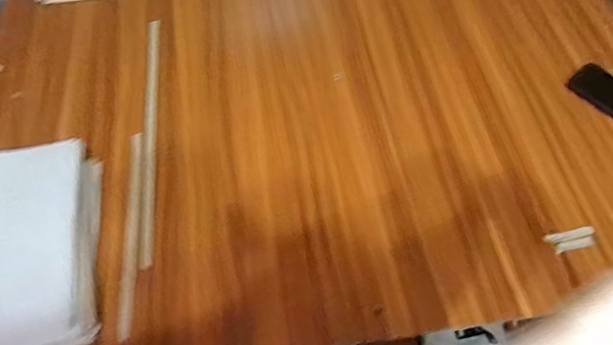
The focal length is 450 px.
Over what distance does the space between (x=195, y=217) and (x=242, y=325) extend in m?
0.170

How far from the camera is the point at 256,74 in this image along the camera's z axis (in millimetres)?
805

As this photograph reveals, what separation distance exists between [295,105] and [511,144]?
36.5cm

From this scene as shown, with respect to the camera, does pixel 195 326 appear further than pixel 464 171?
No

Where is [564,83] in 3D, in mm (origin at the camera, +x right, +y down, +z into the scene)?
(469, -163, 825)

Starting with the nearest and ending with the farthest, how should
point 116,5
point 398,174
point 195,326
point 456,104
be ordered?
point 195,326 < point 398,174 < point 456,104 < point 116,5

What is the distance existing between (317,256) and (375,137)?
0.225 m

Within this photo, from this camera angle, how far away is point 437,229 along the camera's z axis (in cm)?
68.1

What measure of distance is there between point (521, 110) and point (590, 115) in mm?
115

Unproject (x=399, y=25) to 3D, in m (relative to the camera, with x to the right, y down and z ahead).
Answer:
(0.181, -0.287, 0.877)

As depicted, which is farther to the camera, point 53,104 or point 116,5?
point 116,5

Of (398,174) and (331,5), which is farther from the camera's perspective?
(331,5)

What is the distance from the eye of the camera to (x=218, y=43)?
836mm

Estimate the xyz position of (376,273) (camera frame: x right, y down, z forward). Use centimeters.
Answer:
(9.9, 14.2, 64.8)

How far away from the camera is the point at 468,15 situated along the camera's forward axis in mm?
898

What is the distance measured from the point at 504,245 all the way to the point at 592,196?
0.186 m

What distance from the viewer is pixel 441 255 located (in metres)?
0.665

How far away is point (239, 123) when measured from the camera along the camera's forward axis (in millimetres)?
757

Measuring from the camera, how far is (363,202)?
69.6 centimetres

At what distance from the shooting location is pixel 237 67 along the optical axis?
31.95 inches

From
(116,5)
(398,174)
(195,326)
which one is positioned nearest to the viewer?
(195,326)

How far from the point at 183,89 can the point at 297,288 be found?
0.393m

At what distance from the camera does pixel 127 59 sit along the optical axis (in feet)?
2.663
